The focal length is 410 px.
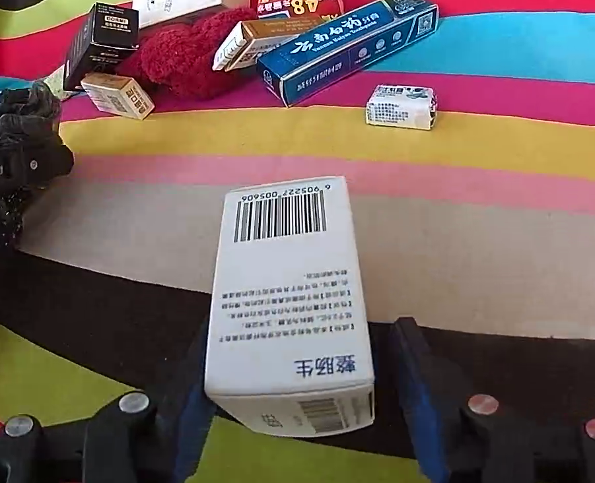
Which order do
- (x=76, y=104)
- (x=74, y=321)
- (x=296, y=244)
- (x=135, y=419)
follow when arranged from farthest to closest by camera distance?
(x=76, y=104) → (x=74, y=321) → (x=296, y=244) → (x=135, y=419)

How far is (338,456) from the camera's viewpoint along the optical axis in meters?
0.109

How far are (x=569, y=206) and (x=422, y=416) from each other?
121 mm

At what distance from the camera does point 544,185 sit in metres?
0.154

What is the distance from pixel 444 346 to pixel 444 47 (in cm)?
20.4

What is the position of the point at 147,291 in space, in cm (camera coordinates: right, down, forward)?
(-6.3, 2.2, 16.3)

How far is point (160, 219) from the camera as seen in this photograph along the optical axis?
18.9 centimetres

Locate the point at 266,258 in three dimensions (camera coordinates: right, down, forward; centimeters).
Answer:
(-0.8, 0.4, 10.2)

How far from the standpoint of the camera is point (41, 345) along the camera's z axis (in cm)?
15.5

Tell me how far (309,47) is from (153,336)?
0.577 ft

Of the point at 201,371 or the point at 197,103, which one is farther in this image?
the point at 197,103

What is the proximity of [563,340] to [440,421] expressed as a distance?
7.2 centimetres

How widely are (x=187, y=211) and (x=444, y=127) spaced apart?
0.435ft

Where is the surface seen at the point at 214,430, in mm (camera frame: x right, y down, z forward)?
(-27, 62, 121)

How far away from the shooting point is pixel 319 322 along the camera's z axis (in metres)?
0.090

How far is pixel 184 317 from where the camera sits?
151 millimetres

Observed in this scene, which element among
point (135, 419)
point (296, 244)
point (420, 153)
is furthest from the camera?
point (420, 153)

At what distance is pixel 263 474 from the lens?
0.109m

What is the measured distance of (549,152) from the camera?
164mm

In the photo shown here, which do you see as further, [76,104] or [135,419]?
[76,104]

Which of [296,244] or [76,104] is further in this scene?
[76,104]

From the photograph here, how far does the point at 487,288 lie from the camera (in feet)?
0.432

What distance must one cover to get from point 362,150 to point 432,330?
0.098m
